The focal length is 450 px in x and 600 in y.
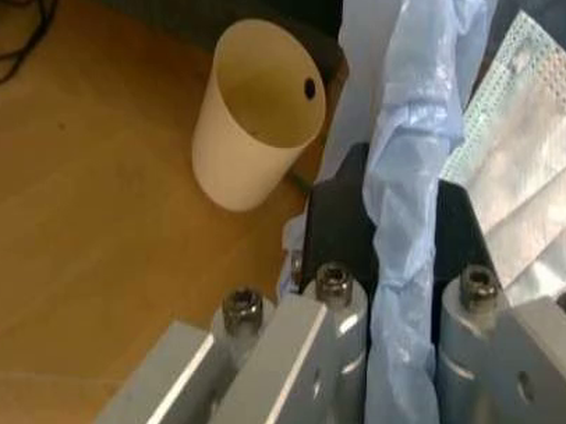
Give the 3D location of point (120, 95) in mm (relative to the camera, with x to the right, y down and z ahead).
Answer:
(-327, -180, 965)

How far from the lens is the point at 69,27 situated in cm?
96.6

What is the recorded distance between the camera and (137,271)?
866 millimetres

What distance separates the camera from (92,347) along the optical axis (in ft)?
2.627

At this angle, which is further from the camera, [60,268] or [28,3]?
[28,3]

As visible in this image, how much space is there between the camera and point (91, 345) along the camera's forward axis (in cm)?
80.1

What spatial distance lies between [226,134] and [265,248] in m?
0.247

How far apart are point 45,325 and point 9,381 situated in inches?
2.87

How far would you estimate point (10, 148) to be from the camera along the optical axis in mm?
849

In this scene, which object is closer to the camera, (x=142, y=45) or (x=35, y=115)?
(x=35, y=115)

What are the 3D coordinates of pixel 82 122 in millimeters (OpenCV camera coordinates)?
(-378, -131, 915)

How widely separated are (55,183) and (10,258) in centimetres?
11.9

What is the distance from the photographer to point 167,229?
0.916m

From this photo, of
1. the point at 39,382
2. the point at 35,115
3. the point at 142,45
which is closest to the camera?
the point at 39,382

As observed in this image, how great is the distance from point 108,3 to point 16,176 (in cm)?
35.3

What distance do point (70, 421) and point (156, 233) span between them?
0.888 ft

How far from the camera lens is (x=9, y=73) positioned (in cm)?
88.8

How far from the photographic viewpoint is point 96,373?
0.791 metres

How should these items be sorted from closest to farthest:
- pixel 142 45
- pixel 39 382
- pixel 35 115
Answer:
pixel 39 382
pixel 35 115
pixel 142 45

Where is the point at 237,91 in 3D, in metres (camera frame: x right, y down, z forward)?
(-0.090, -0.189, 0.951)

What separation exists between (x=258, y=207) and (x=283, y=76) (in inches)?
8.78

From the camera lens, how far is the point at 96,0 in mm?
1012

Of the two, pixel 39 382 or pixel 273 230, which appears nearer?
pixel 39 382
